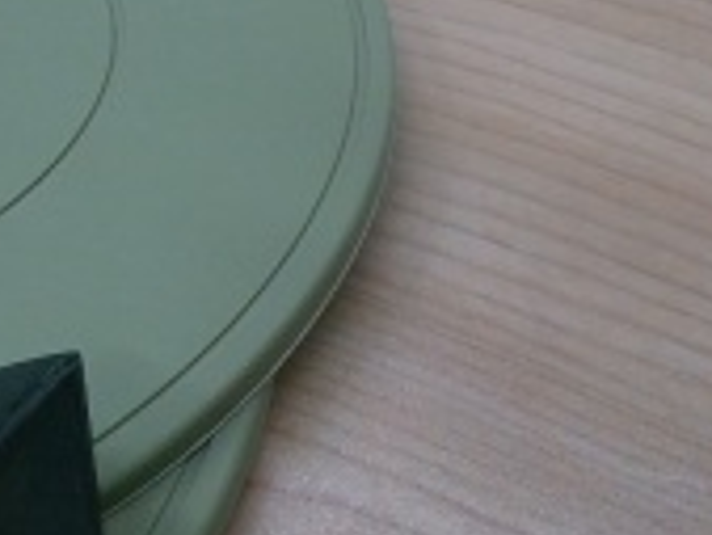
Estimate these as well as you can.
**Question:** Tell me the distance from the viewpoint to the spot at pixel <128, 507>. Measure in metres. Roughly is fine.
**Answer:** Roughly 0.09 m.

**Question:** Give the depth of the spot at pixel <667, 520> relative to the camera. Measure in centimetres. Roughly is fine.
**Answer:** Approximately 11 cm.

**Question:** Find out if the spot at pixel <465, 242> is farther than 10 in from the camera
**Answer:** No

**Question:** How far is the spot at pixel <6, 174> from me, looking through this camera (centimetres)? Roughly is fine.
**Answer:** 11 cm.

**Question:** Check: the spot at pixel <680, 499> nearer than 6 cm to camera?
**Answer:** No

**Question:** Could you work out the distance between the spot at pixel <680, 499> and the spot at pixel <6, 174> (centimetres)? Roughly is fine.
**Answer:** Just about 9 cm.

